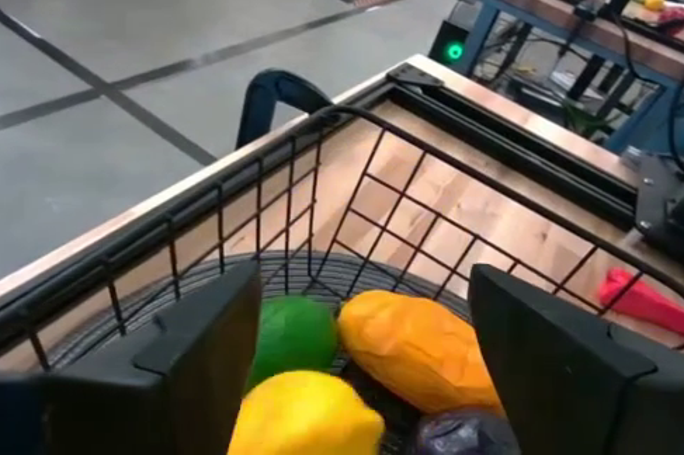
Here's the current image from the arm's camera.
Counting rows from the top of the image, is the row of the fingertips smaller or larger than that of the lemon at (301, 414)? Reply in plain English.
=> The row number is smaller for the fingertips.
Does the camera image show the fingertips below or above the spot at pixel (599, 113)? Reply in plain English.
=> The fingertips appear below the spot at pixel (599, 113) in the camera image.
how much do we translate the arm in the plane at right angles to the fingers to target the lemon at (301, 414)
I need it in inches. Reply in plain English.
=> Depth aside, aligning with the lemon at (301, 414) needs a move of 0.9 inches to the left and 3.6 inches down.
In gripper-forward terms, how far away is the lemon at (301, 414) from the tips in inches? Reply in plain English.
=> To be level with the lemon at (301, 414), the gripper must still advance 2.0 inches.
